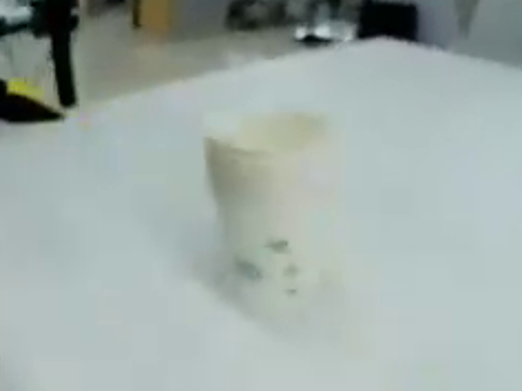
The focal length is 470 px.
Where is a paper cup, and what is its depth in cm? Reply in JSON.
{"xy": [270, 164], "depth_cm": 23.5}
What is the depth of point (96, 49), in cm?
500.8
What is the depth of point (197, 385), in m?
0.22
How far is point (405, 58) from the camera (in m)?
0.96
